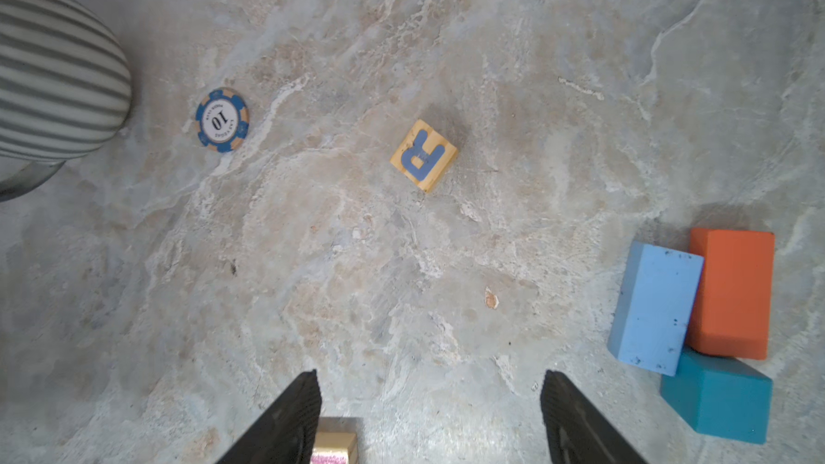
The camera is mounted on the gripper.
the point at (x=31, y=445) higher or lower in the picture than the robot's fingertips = Lower.
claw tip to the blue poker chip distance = 21.7 cm.
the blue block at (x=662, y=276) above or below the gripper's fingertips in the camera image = Above.
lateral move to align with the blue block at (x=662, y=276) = 12.6 cm right.
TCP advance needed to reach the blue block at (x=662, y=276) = 7.0 cm.
